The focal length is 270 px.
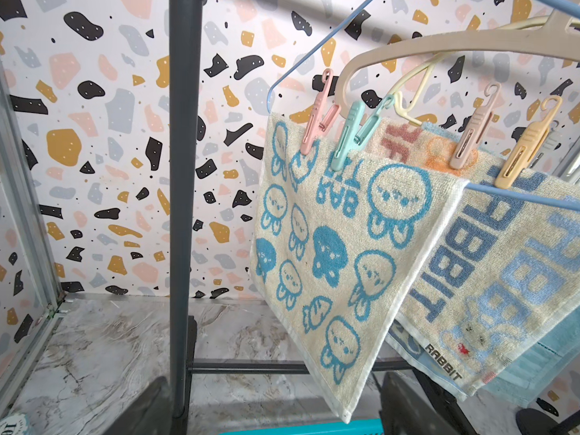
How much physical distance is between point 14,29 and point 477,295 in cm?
70.2

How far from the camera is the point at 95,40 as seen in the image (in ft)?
1.348

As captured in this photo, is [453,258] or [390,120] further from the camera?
[390,120]

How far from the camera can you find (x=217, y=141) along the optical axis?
51.7 cm

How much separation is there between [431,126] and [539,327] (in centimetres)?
22.6

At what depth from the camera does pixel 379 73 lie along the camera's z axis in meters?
0.533

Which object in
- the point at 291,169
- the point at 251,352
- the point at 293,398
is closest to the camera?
the point at 291,169

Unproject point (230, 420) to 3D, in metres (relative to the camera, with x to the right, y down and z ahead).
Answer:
(-0.108, 0.345, 0.458)

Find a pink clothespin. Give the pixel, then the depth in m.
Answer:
[314, 122], 0.299 m

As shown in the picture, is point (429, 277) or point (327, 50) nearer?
point (429, 277)

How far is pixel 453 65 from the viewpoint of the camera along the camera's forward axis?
1.829 feet

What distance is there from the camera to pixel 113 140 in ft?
1.558

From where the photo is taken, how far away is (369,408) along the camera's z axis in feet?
1.784

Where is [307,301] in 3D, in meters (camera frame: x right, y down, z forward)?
(0.019, 0.090, 0.302)

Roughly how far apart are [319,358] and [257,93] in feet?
1.368

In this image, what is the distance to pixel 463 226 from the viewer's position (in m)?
0.309

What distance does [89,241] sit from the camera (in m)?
0.552

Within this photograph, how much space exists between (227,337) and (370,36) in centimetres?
63.2

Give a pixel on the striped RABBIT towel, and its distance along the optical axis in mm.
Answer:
(516, 268), 274 mm
